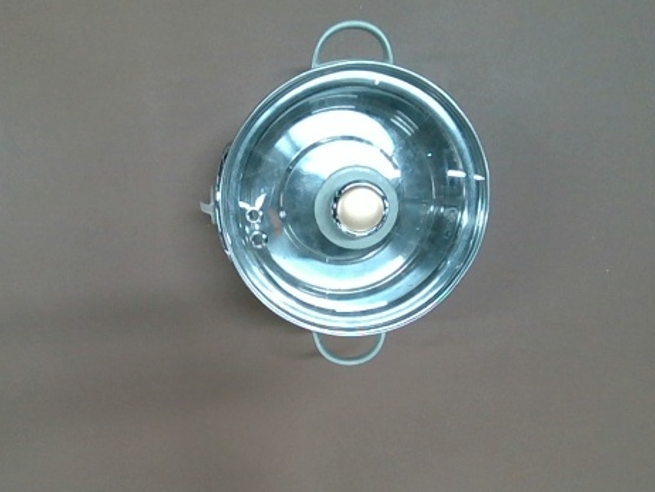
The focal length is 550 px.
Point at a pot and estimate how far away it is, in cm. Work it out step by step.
Location: (348, 207)
Endpoints: (260, 300), (448, 97)
Apparent span = √((448 − 260)² + (300 − 97)²) = 277 px
Real span ≈ 24.0 cm
Depth = focal length × real span ÷ apparent span = 550 × 24.0 ÷ 277 = 47.7 cm
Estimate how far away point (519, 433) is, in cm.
67.8
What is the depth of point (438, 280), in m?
0.51
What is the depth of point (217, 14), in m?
0.57
